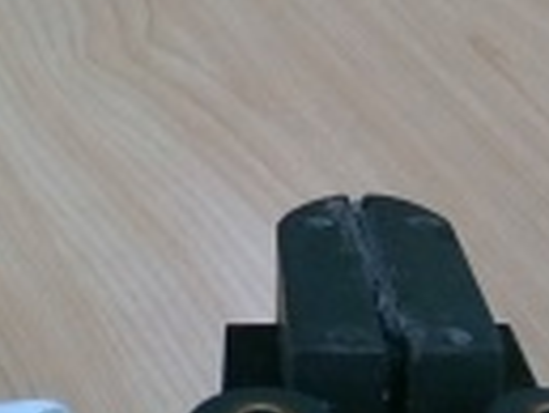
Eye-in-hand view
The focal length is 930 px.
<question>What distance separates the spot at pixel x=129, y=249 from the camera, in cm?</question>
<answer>30.2 cm</answer>
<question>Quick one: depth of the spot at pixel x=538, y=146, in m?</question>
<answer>0.322 m</answer>
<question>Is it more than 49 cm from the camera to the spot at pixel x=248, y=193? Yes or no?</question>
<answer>No</answer>
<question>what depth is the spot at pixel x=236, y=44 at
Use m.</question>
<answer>0.369 m</answer>
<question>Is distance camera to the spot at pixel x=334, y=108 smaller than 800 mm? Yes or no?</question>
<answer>Yes</answer>
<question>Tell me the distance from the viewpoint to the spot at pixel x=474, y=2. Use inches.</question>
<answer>14.9 in</answer>
